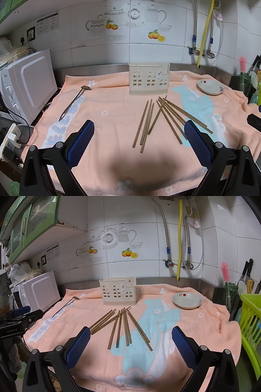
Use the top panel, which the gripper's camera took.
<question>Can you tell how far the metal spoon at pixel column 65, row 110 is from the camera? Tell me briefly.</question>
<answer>About 37.7cm from the camera.</answer>
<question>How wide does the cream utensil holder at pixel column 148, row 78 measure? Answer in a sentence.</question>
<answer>That'd be about 18.9cm.</answer>
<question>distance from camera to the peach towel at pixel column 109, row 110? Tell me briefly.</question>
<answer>Roughly 41.7cm.</answer>
